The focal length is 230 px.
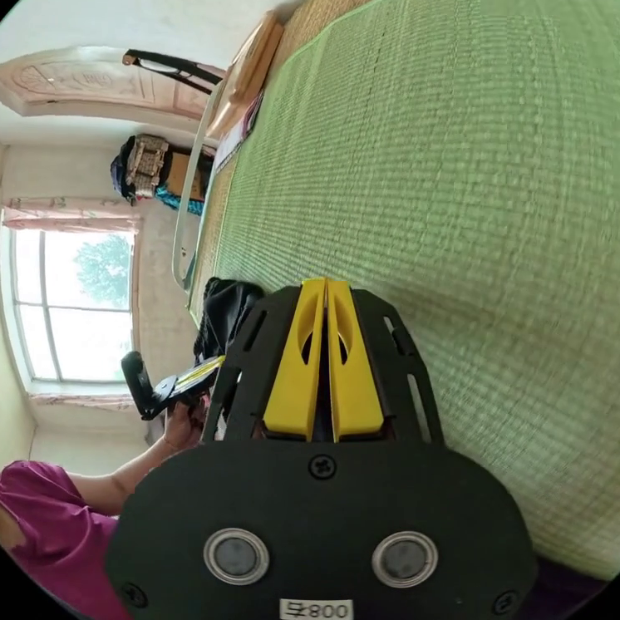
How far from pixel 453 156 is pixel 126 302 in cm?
409.4

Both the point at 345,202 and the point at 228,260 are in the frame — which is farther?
the point at 228,260

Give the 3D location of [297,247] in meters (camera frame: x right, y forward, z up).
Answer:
(-0.019, 0.315, 0.086)

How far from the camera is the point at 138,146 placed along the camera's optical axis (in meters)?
1.525

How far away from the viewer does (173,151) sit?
1.871 m

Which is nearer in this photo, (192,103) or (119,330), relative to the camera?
(192,103)

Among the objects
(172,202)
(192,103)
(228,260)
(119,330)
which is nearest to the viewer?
(228,260)

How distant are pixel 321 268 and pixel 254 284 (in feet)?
0.628

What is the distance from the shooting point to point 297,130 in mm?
314

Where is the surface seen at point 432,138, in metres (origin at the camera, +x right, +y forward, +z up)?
(0.101, 0.144, 0.141)

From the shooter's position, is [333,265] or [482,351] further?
[333,265]

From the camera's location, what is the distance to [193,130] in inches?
61.74

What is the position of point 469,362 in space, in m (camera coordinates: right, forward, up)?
(0.110, 0.137, -0.039)

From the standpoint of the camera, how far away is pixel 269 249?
0.385 meters

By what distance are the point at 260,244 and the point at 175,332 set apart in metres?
3.649

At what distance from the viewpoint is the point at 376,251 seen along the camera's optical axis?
0.204m

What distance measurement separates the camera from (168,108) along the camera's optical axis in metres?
1.261

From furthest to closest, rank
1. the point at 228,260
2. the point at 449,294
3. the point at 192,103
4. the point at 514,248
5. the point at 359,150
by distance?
the point at 192,103
the point at 228,260
the point at 359,150
the point at 449,294
the point at 514,248

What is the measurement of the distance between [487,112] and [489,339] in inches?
6.64

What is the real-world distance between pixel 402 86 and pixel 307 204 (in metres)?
0.187

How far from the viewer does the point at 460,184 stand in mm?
132

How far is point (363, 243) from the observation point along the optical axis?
0.712 feet

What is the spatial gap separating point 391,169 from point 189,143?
2.628m
